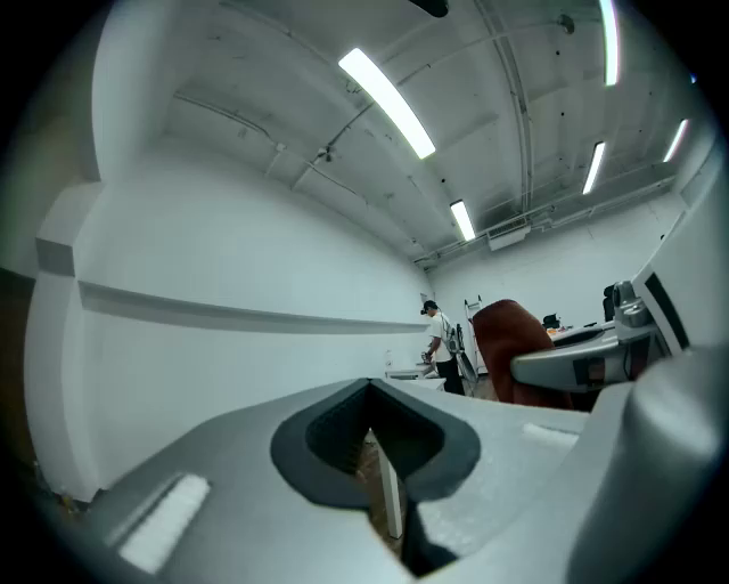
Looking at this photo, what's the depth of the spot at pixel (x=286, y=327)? 1.49 metres
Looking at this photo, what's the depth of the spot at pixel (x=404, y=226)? 3.06 metres
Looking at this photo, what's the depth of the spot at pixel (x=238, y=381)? 1.03 metres
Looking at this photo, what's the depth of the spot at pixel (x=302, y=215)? 1.87 metres
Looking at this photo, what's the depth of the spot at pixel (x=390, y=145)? 1.68 metres
